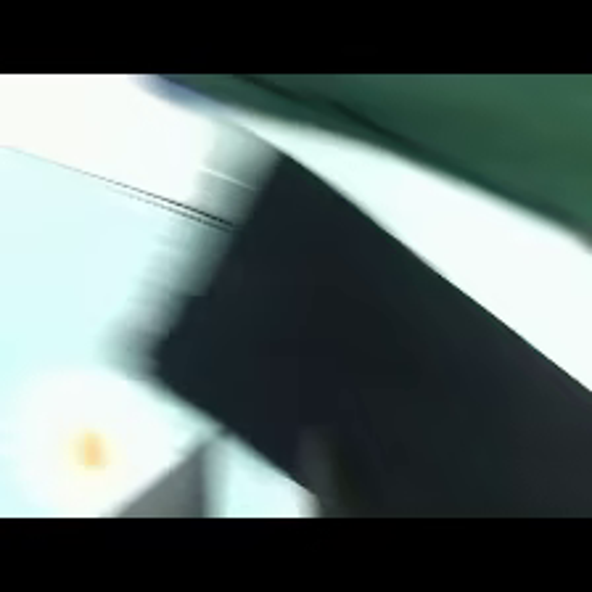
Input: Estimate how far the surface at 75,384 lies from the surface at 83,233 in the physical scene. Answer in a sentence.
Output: A string stretched from the surface at 83,233 to the surface at 75,384 would measure 0.111 meters.
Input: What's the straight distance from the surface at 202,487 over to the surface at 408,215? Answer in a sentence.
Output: The segment joining the surface at 202,487 and the surface at 408,215 has a length of 0.307 meters.
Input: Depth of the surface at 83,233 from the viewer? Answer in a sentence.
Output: The distance between the lens and the surface at 83,233 is 0.438 meters.
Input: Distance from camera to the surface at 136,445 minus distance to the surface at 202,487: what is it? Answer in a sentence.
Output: How much farther the surface at 136,445 is than the surface at 202,487 from the camera: 0.297 meters.
